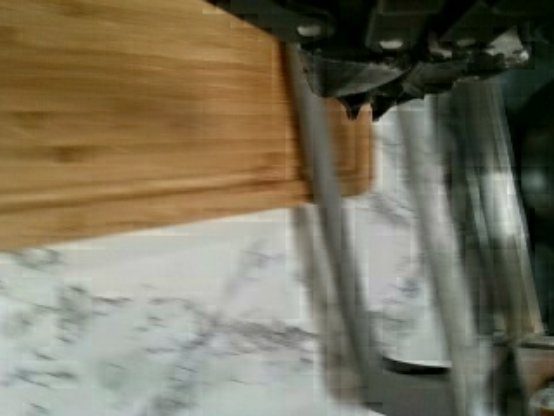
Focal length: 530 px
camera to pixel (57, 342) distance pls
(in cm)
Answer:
I'd estimate 23.6 cm.
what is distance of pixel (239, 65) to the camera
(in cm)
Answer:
It's about 29.9 cm away.
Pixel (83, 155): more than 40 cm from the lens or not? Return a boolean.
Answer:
False
